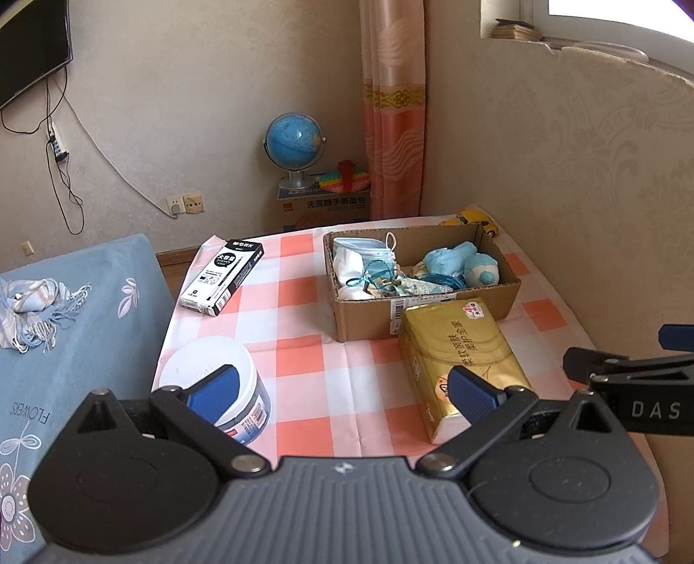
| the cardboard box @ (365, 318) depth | 0.350 meters |
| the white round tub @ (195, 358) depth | 0.284 meters |
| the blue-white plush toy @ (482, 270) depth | 0.366 meters |
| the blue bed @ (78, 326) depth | 0.524 meters |
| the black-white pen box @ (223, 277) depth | 0.452 meters |
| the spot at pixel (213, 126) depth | 1.078 meters |
